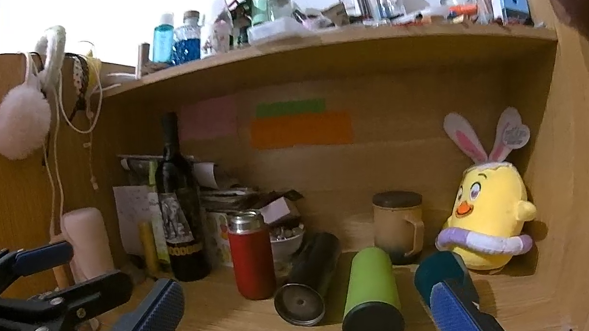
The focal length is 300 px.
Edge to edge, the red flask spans 0.06 meters.
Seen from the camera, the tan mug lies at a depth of 0.47 meters.
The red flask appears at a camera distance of 0.40 meters.
